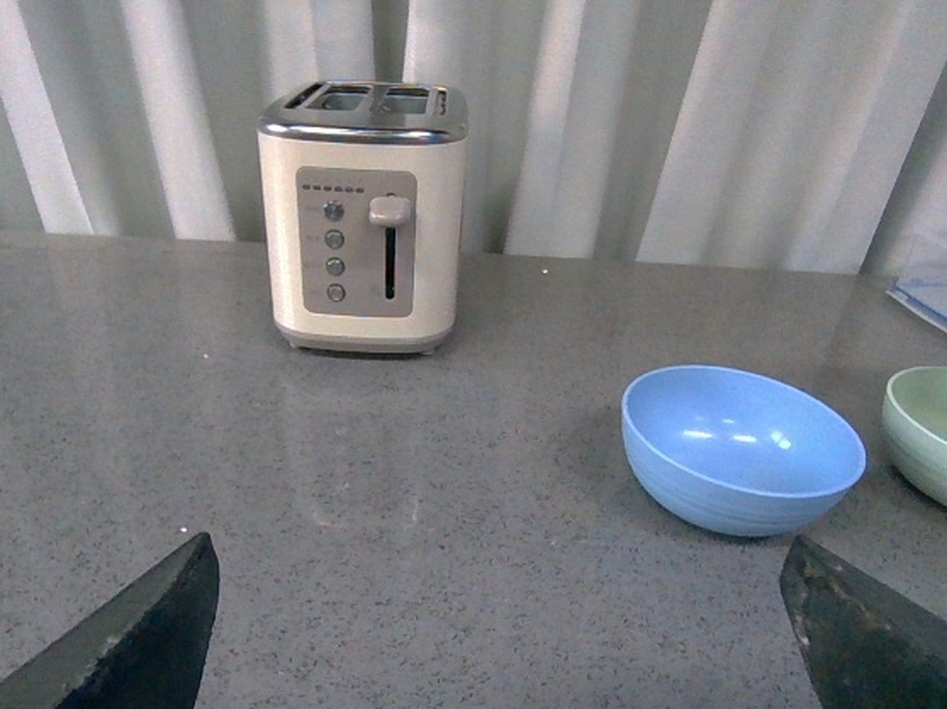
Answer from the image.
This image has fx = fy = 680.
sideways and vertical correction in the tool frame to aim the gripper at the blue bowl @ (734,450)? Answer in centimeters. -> The gripper should go 18.8 cm to the right and 16.8 cm down.
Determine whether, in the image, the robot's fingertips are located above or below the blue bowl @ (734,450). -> In the image, the robot's fingertips are below the blue bowl @ (734,450).
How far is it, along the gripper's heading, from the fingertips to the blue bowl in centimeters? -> 29.0 cm more.
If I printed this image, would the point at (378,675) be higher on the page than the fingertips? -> No.
